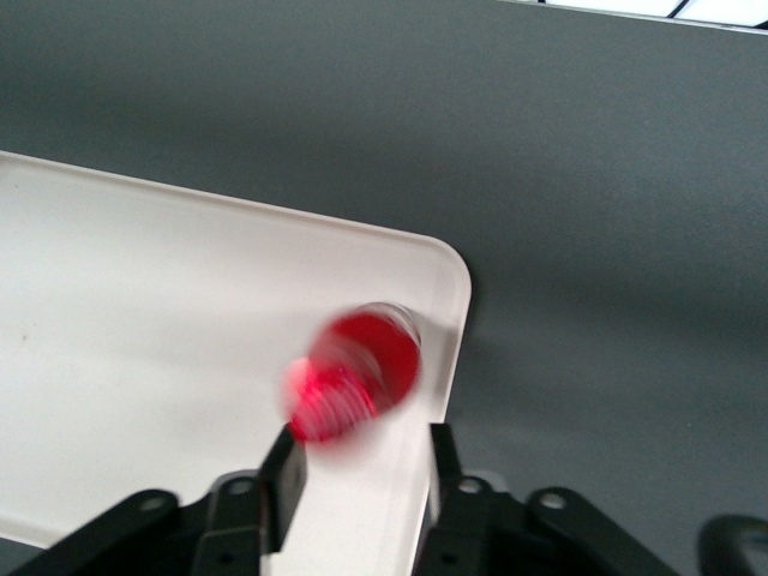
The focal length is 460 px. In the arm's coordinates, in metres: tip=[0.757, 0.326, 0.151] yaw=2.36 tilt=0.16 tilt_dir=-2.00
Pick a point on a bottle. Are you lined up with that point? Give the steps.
Bottle: pixel (355, 377)
Where the gripper would land: (390, 373)
Gap right in the picture ≈ 0.002 m
Gap up in the picture ≈ 0.027 m
Picture right, in the arm's axes = (cos(yaw), sin(yaw)) = (cos(2.36), sin(2.36)) = (-0.710, 0.704)
Picture up, in the arm's axes = (-sin(yaw), cos(yaw)) = (-0.704, -0.710)
Move = gap right · picture right + gap up · picture up = 0.002 · (-0.710, 0.704) + 0.027 · (-0.704, -0.710) = (-0.020, -0.018) m
Goal = tip + move = (0.757, 0.326) + (-0.020, -0.018) = (0.737, 0.308) m
Length of the move = √((-0.020)² + (-0.018)²) = 0.027 m
Lined up (within 0.02 m)? 0.027 ≥ 0.02, so no
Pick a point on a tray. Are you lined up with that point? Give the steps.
Tray: pixel (156, 335)
Where the gripper would land: (390, 373)
Gap right in the picture ≈ -0.161 m
Gap up in the picture ≈ 0.029 m
Picture right, in the arm's axes = (cos(yaw), sin(yaw)) = (cos(2.36), sin(2.36)) = (-0.710, 0.704)
Picture up, in the arm's axes = (-sin(yaw), cos(yaw)) = (-0.704, -0.710)
Move = gap right · picture right + gap up · picture up = -0.161 · (-0.710, 0.704) + 0.029 · (-0.704, -0.710) = (0.094, -0.134) m
Goal = tip + move = (0.757, 0.326) + (0.094, -0.134) = (0.851, 0.192) m
Length of the move = √(0.094² + (-0.134)²) = 0.164 m
Lined up (within 0.02 m)? 0.164 ≥ 0.02, so no
